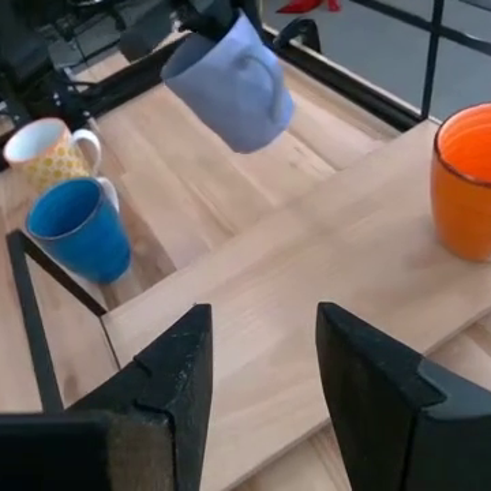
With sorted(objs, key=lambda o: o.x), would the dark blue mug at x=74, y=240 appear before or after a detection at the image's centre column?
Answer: before
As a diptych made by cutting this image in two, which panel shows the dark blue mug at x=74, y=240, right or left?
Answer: left
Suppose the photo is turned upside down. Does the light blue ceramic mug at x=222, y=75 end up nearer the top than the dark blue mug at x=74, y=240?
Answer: no
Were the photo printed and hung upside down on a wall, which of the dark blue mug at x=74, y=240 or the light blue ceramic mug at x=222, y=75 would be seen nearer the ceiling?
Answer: the dark blue mug
